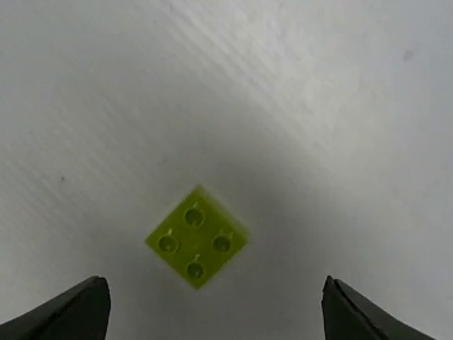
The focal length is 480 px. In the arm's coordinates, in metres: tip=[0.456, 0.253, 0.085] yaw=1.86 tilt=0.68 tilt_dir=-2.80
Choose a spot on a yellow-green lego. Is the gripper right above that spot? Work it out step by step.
Yellow-green lego: pixel (199, 238)
Spot straight below the gripper: (225, 252)
Gap right in the image: about -0.011 m
Gap up in the image: about 0.005 m
Image right, in the arm's axes = (cos(yaw), sin(yaw)) = (cos(1.86), sin(1.86)) = (-0.285, 0.958)
Image up, in the arm's axes = (-sin(yaw), cos(yaw)) = (-0.958, -0.285)
Move = gap right * image right + gap up * image up = -0.011 * (-0.285, 0.958) + 0.005 * (-0.958, -0.285) = (-0.002, -0.012) m
New position = tip + move = (0.456, 0.253) + (-0.002, -0.012) = (0.454, 0.241) m
Distance to move = sqrt((-0.002)^2 + (-0.012)^2) = 0.012 m
Lined up (within 0.02 m)? 0.012 < 0.02, so yes
